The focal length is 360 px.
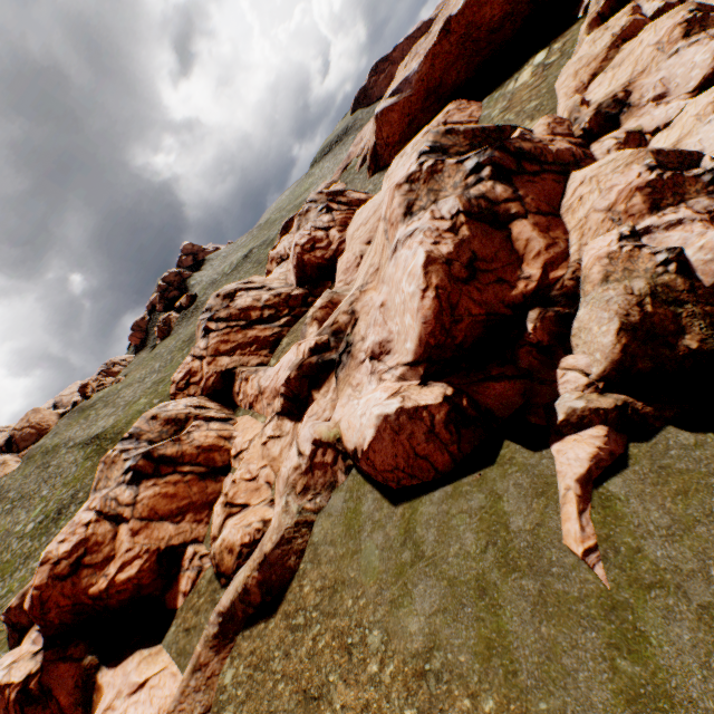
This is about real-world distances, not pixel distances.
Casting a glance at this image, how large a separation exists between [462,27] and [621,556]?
51008mm

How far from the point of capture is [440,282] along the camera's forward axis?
1335cm

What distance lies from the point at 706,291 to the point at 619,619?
8.74m

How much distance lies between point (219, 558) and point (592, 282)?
69.1 feet

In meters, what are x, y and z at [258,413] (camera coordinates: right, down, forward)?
(-7.80, 4.45, 28.22)

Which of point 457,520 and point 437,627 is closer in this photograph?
point 437,627

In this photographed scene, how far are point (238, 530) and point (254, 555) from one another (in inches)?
78.3

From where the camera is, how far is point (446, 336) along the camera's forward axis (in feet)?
45.4

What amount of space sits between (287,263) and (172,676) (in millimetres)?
39174

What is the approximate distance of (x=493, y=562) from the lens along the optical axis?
10453mm

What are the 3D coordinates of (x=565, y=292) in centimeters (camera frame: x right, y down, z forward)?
(746, -230, 1280)

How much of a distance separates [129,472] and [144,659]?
34.4ft

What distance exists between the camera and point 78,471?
154 feet

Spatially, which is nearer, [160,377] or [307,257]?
[307,257]

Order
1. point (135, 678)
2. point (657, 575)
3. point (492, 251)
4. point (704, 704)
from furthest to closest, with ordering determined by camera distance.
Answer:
point (135, 678)
point (492, 251)
point (657, 575)
point (704, 704)

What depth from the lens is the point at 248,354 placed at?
110ft

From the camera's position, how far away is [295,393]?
884 inches

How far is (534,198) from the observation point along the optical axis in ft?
48.9

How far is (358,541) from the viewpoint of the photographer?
14.2 meters

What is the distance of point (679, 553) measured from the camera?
8047 mm

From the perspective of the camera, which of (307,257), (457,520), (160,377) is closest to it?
(457,520)

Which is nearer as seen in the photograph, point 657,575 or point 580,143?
point 657,575

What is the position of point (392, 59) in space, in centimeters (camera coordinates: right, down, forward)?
(762, -6444, 7738)
